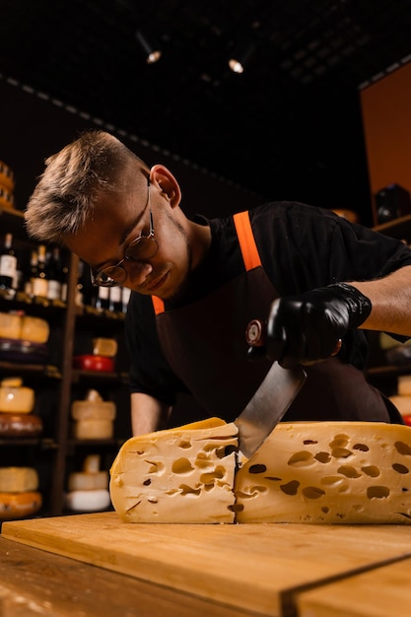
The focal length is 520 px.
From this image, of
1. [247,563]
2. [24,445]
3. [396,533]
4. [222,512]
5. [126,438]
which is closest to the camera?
[247,563]

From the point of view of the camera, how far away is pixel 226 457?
1168 millimetres

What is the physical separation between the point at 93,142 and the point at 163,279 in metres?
0.41

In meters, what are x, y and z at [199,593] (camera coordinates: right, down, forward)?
(-0.01, 0.37, 0.67)

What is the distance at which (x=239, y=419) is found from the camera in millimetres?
1146

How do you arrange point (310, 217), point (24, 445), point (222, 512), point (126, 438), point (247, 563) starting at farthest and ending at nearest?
point (126, 438)
point (24, 445)
point (310, 217)
point (222, 512)
point (247, 563)

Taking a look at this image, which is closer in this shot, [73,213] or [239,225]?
[73,213]

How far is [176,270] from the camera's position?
1476mm

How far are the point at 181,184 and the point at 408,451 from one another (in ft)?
12.8

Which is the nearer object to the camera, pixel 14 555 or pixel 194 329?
pixel 14 555

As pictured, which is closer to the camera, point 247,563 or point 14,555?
point 247,563

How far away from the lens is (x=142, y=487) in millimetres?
1180

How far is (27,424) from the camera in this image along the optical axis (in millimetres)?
3021

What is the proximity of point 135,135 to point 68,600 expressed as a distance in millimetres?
4244

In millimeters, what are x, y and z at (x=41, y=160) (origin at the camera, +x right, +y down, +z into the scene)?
(-1224, -1110, 3891)

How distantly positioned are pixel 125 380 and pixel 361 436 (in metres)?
2.58

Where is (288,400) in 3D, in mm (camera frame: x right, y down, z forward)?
(162, 180, 1015)

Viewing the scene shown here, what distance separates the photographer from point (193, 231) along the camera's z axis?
5.20 ft

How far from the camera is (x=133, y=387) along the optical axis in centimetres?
181

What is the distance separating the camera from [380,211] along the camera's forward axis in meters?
3.31

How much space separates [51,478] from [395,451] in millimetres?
2600

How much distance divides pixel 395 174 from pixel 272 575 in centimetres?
350

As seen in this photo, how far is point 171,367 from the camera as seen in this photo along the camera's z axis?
1.77 m
